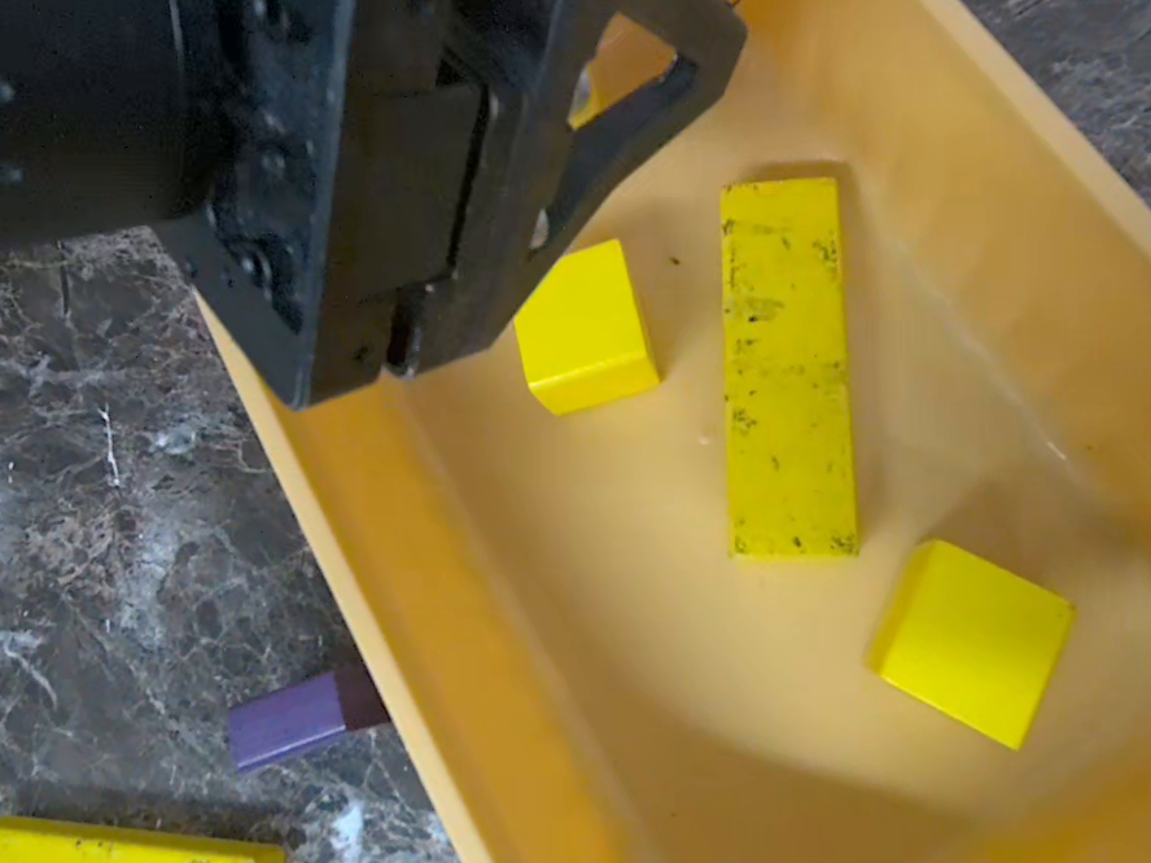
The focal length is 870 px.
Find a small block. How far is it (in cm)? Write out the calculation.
Position in the image: (587, 325)
Edge pixels: (519, 348), (639, 314)
Size in pixels = √((639 - 519)² + (348 - 314)²) = 125 px
Actual size ≈ 3.0 cm
Depth = focal length · actual size / size in pixels = 870 · 3.0 / 125 = 20.9 cm
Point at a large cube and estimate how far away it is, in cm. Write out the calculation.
Position in the image: (974, 644)
Edge pixels: (939, 710), (1005, 569)
Size in pixels = √((1005 - 939)² + (710 - 569)²) = 156 px
Actual size ≈ 3.0 cm
Depth = focal length · actual size / size in pixels = 870 · 3.0 / 156 = 16.7 cm
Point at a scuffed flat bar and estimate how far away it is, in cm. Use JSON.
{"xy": [791, 368], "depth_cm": 21.2}
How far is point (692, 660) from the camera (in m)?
0.219
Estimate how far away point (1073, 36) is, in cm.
23.3
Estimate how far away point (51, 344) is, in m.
0.286
